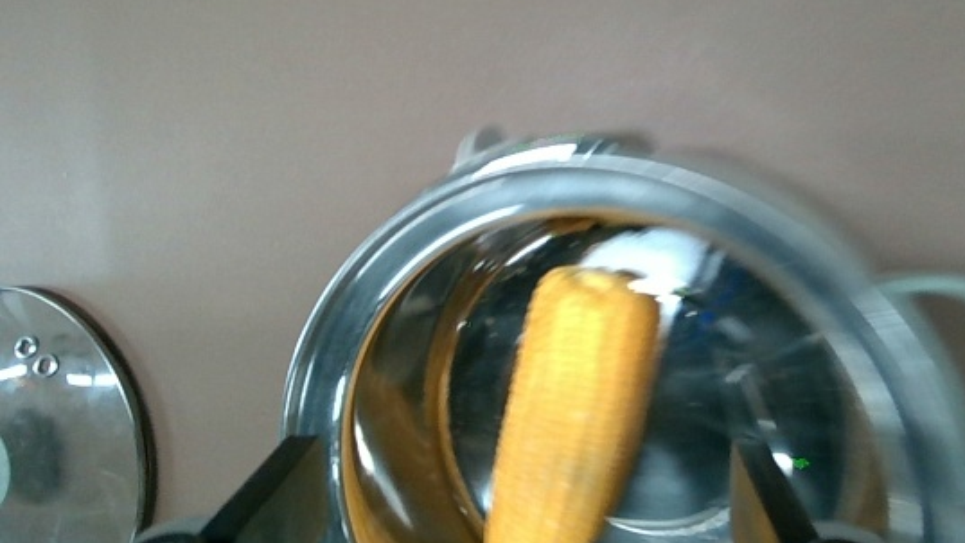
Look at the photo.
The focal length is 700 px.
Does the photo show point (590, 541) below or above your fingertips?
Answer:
Point (590, 541) appears below the fingertips in the photo.
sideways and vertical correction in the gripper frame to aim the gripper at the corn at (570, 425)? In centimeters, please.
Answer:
It's 0.8 cm right and 3.9 cm down.
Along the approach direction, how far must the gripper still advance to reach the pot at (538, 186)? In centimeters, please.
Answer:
About 9.5 cm, forward only.
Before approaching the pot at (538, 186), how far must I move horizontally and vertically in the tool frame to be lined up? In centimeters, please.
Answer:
It's 0.3 cm left and 5.6 cm up in the gripper's frame.
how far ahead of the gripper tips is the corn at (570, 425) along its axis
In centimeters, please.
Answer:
Around 10.3 cm forward.
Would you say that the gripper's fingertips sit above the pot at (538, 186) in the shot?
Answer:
Nope.
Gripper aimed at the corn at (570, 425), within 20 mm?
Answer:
Nope.
